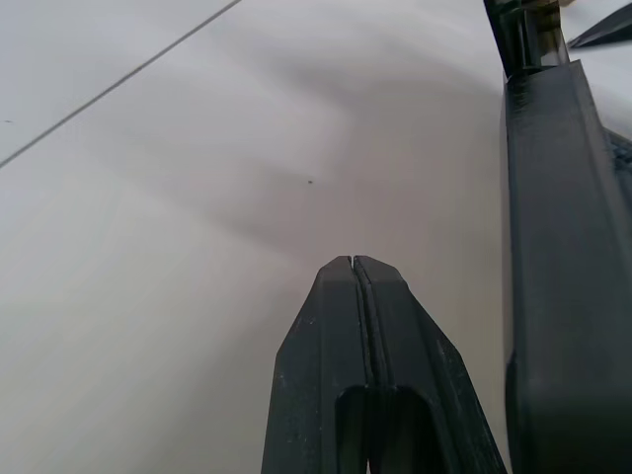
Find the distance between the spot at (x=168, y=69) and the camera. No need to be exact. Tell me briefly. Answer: 15 centimetres or so.
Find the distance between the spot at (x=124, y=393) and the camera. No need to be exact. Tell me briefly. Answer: 8 centimetres or so.
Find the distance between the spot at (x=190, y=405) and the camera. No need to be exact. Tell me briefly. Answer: 9 centimetres or so.
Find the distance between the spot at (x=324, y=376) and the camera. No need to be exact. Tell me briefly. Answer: 6 centimetres or so.
